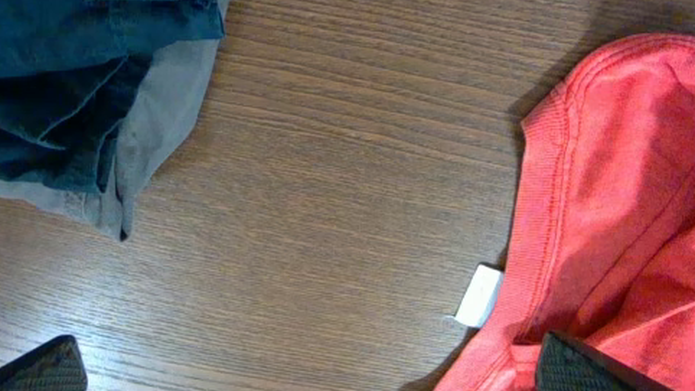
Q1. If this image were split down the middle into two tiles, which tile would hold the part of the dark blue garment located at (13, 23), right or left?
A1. Left.

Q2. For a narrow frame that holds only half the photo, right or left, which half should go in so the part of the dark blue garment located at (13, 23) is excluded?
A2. Right.

